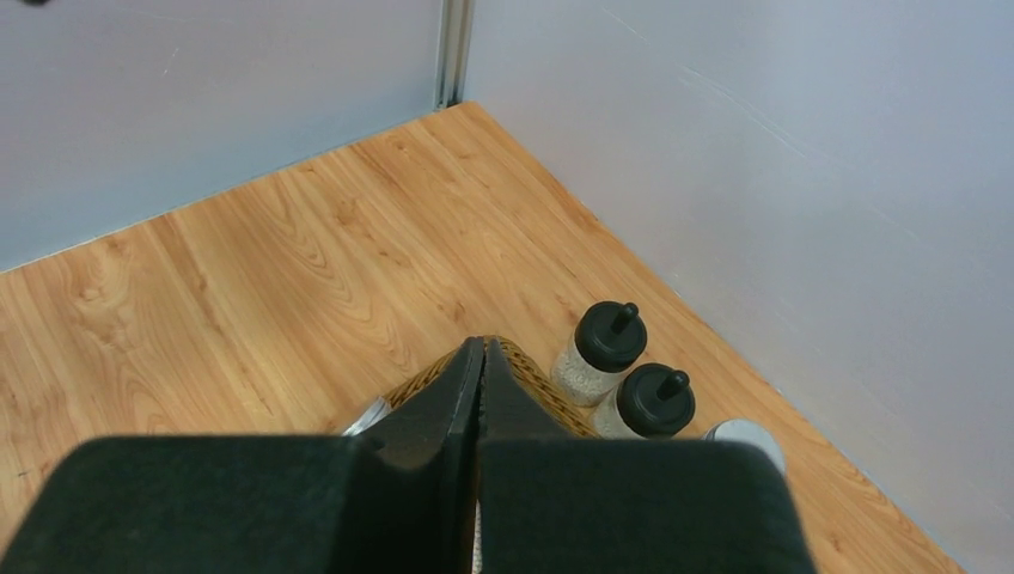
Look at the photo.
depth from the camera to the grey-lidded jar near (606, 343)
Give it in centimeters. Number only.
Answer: 45.0
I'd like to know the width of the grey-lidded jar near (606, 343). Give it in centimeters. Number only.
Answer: 5.5
